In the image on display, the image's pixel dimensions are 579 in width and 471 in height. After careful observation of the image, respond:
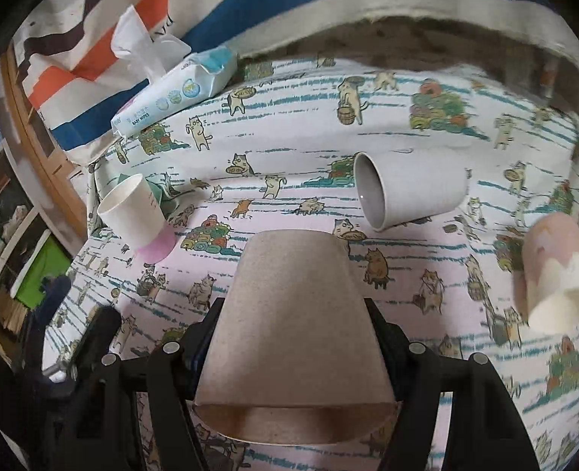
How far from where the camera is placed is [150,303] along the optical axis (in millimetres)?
235

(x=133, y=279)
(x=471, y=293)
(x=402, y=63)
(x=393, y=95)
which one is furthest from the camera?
(x=133, y=279)

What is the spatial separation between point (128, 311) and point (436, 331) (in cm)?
33.5

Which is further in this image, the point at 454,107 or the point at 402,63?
the point at 402,63

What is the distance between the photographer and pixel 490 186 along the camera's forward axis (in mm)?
225

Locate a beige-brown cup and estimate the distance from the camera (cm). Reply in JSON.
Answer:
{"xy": [294, 326], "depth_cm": 7.3}

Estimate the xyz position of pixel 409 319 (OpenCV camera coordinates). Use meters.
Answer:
(0.099, 0.069, 0.165)

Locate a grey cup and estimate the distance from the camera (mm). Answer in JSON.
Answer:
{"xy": [408, 192], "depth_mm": 187}

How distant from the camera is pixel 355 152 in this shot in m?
0.248

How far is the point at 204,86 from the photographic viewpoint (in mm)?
231

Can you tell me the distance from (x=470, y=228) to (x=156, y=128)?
45.4 centimetres

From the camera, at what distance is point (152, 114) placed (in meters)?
0.256

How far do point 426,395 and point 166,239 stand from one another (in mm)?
316

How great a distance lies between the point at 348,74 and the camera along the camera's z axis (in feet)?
0.651

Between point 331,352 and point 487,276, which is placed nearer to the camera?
point 331,352

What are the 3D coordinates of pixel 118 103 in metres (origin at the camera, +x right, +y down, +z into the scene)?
(-0.326, -0.252, 0.297)

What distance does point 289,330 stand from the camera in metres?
0.072

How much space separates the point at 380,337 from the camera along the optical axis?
0.080 meters

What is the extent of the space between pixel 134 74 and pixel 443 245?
55.1 cm
